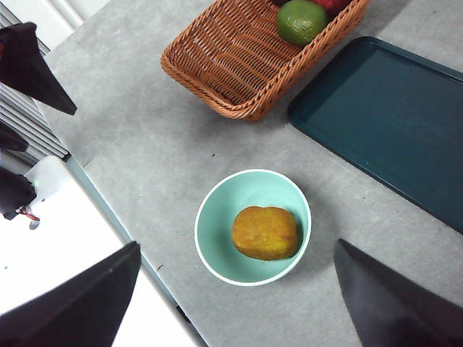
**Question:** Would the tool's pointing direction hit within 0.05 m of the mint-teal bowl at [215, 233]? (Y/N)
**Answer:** N

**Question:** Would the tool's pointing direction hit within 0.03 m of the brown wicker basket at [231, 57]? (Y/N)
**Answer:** N

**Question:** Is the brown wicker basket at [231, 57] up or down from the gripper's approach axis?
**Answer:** up

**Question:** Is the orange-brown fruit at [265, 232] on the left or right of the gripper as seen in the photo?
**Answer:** right

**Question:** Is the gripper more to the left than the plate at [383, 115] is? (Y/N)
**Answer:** Y

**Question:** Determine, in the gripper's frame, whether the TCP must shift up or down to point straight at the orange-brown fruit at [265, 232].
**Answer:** down

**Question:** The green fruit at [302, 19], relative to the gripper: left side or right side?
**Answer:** right

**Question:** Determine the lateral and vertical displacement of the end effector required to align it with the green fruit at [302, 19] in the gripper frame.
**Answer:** right by 82 mm / up by 103 mm

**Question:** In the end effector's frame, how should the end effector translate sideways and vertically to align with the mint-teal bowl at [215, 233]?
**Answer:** left by 24 mm / down by 123 mm

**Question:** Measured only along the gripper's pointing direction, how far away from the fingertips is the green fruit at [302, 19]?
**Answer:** about 355 mm

